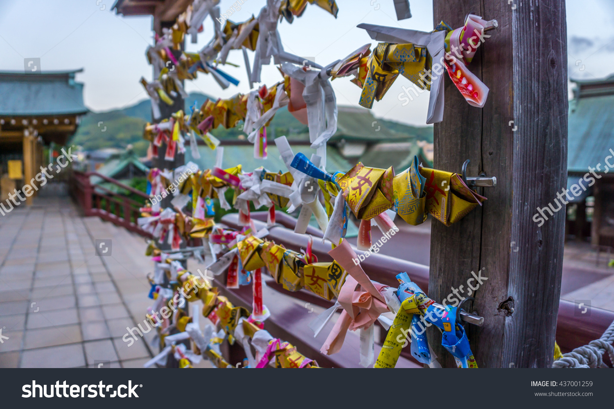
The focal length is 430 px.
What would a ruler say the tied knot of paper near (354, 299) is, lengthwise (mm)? I'd guess 118mm.
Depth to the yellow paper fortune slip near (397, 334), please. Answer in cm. That's 44.0cm.
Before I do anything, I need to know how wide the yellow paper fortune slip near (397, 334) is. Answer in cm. The yellow paper fortune slip near (397, 334): about 2.3cm.
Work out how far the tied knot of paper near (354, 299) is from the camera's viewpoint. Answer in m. The camera is 0.461m from the tied knot of paper near (354, 299).
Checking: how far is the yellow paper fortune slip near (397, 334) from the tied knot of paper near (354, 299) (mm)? Approximately 56mm.
